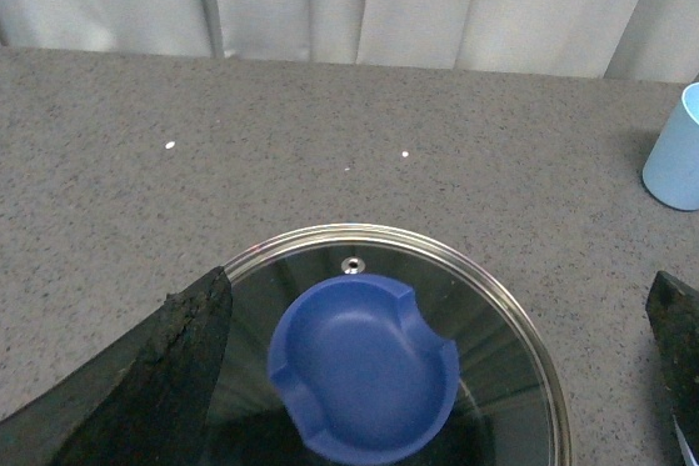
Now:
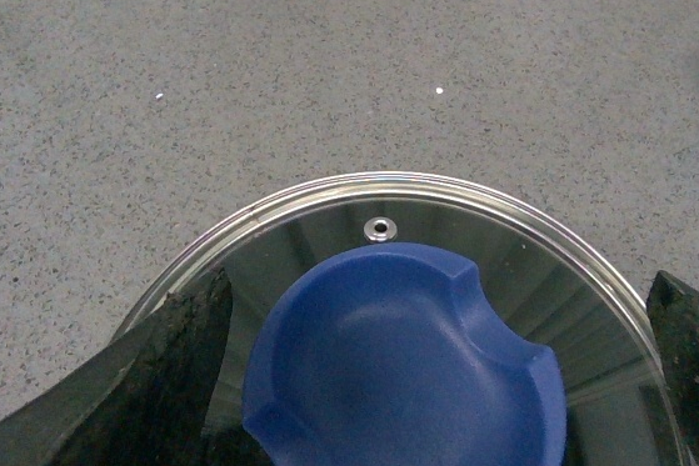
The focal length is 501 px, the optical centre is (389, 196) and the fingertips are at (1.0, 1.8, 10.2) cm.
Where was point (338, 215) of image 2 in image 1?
[319, 254]
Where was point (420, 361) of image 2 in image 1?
[375, 346]
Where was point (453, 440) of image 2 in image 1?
[391, 394]
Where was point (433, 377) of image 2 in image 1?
[382, 356]
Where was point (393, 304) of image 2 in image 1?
[359, 312]
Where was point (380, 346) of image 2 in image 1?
[351, 337]
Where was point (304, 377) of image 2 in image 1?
[304, 354]
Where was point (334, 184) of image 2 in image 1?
[319, 231]
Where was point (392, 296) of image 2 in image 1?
[359, 307]
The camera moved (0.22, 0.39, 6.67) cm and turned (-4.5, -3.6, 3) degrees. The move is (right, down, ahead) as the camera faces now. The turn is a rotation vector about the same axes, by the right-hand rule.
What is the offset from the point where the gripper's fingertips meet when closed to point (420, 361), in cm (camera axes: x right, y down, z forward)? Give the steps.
In image 1: (375, 346)
Lens distortion: small
Corrected for the turn = (375, 346) rotated by (4.5, 3.6, -3) degrees = (413, 304)
Parallax in y = 304 - 361 = -57 px
Pixels from centre = 304 - 196 = 108 px
Depth = (focal length * move down - pixels from centre * move ahead) / parallax = (501 * 0.39 - 108 * 6.67) / (-57) = (195.39 - 720.36) / (-57) = -524.97 / (-57) = 9.2 cm
Right of the camera = (x - centre x) * depth / focal length = (420 - 389) * 9.2 / 501 = 0.6 cm
Down from the camera = (y - centre y) * depth / focal length = (361 - 196) * 9.2 / 501 = 3.0 cm
Offset = (right, down, depth) - fingertips = (0.6, 3.0, 9.2) - (1.0, 1.8, 10.2) = (-0.4, 1.2, -1.0) cm
Is that point where the fingertips would close? yes
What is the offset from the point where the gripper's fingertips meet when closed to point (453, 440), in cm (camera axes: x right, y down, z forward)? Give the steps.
In image 1: (391, 394)
Lens distortion: small
Corrected for the turn = (391, 394) rotated by (4.5, 3.6, -3) degrees = (431, 349)
Parallax in y = 349 - 440 = -91 px
Pixels from centre = 349 - 196 = 153 px
Depth = (focal length * move down - pixels from centre * move ahead) / parallax = (501 * 0.39 - 153 * 6.67) / (-91) = (195.39 - 1020.51) / (-91) = -825.12 / (-91) = 9.1 cm
Right of the camera = (x - centre x) * depth / focal length = (453 - 389) * 9.1 / 501 = 1.2 cm
Down from the camera = (y - centre y) * depth / focal length = (440 - 196) * 9.1 / 501 = 4.4 cm
Offset = (right, down, depth) - fingertips = (1.2, 4.4, 9.1) - (1.0, 1.8, 10.2) = (0.2, 2.6, -1.1) cm
Is that point where the fingertips would close? maybe
